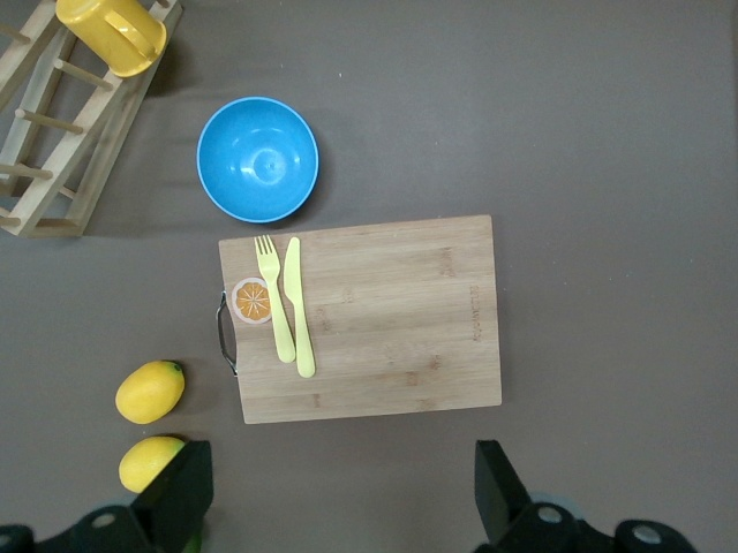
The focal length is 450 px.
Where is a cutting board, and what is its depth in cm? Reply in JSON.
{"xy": [400, 296], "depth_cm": 54.0}
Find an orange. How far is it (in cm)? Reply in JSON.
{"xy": [249, 298], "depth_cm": 54.2}
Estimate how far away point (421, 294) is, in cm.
53.9
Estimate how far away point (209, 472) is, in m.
0.151
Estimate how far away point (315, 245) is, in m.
0.535
